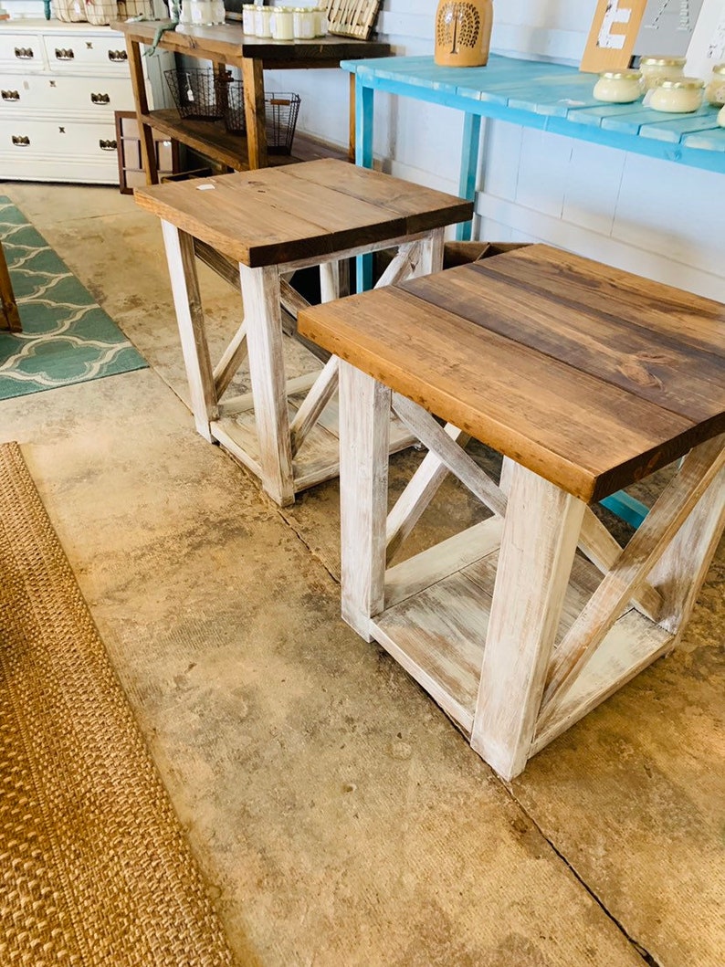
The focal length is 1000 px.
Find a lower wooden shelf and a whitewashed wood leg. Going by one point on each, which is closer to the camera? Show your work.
Lower wooden shelf: at (460, 627), depth ≈ 193.4 cm
Whitewashed wood leg: at (523, 616), depth ≈ 156.3 cm
Compare the depths: 156.3 < 193.4
Answer: whitewashed wood leg
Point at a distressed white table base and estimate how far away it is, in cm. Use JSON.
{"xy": [276, 400], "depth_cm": 218.1}
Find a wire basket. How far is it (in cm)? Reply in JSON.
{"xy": [273, 112], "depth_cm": 362.4}
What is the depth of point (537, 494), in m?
1.457
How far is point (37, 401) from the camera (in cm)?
274.6
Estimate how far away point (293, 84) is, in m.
3.692
